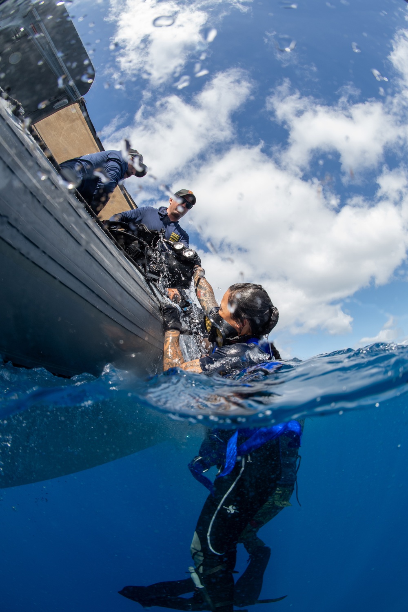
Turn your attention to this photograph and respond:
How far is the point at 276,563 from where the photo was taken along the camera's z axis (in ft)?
34.7

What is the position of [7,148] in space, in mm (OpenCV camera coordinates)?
(-870, -697, 1388)

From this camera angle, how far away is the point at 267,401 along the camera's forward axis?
8.75 feet

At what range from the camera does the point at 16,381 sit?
7.13 ft

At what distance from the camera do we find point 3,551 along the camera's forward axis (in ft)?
35.6

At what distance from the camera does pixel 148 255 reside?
13.8ft

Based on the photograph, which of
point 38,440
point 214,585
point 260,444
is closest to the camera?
point 260,444

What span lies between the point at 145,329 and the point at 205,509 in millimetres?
1602

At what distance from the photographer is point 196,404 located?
8.98 ft

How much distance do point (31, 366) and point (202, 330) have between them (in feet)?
8.92

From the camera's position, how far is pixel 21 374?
80.0 inches

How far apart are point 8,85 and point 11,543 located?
13409mm

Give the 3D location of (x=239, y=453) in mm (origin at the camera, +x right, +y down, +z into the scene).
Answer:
(262, 1099, 2332)

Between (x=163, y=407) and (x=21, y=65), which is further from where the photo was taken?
(x=21, y=65)

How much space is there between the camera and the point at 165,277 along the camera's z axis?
4566 mm

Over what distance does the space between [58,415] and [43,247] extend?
2158 mm

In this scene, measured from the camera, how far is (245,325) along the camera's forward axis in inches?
97.3

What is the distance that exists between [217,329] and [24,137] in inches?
69.2

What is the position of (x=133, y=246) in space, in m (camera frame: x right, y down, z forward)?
(-0.85, -0.71, 3.77)

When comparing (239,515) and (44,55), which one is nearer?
(239,515)

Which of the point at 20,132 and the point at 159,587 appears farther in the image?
the point at 159,587

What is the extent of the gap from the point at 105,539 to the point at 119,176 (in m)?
10.7

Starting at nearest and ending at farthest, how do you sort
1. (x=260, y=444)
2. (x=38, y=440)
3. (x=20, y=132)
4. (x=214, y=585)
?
(x=20, y=132)
(x=260, y=444)
(x=214, y=585)
(x=38, y=440)
